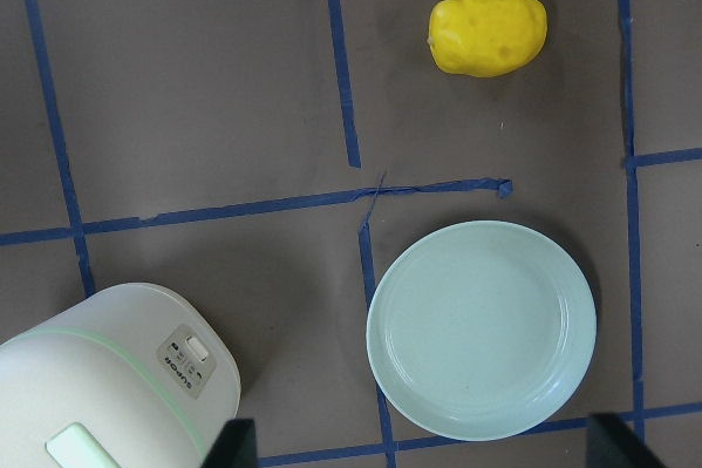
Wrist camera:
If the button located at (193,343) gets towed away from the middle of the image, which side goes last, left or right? right
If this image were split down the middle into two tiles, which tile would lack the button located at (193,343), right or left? right
